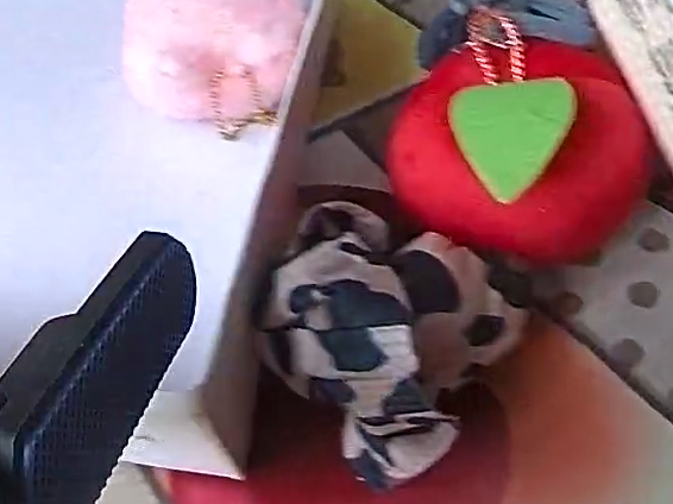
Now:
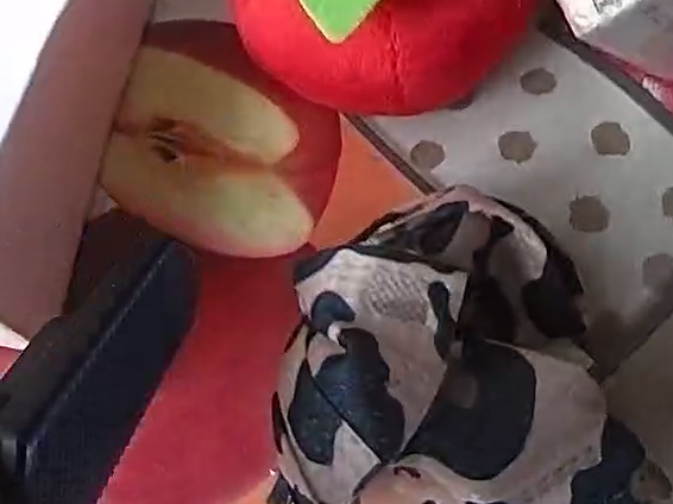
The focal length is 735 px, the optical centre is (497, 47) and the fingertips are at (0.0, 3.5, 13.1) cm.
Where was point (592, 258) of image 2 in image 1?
out of view
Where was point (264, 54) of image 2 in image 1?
[436, 217]
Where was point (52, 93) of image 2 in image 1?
[256, 252]
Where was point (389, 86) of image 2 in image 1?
[543, 244]
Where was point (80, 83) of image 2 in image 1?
[267, 243]
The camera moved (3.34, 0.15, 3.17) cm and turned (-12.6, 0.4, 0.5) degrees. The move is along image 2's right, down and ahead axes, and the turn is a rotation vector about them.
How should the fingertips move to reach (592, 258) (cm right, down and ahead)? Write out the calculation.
Match in image 1: out of view, so can't triangulate
Depth by eye ≈ 14.8 cm
Right of the camera ≈ 2.0 cm
Down from the camera ≈ 4.4 cm
Offset = (right, down, depth) − fingertips = (2.0, 4.4, 14.8) − (0.0, 3.5, 13.1) = (2.0, 0.9, 1.7) cm
If I closed now, would that point be between the fingertips? maybe
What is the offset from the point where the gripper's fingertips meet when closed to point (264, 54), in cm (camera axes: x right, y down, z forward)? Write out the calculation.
Match in image 1: (436, 217)
Lens distortion: small
Corrected for the turn = (436, 217) rotated by (12.6, -0.4, -0.5) degrees = (433, 53)
Parallax in x = 433 − 264 = 169 px
Pixels from centre = 433 − 497 = -64 px
Depth = (focal length × move right − pixels from centre × move ahead) ÷ parallax = (735 × 3.34 − (-64) × 3.17) ÷ 169 = (2454.9 − (-202.88)) ÷ 169 = 2657.78 ÷ 169 = 15.7 cm
Right of the camera ≈ -5.2 cm
Down from the camera ≈ 0.1 cm
Offset = (right, down, depth) − fingertips = (-5.2, 0.1, 15.7) − (0.0, 3.5, 13.1) = (-5.2, -3.4, 2.6) cm
If I closed now, would that point be between the fingertips? no
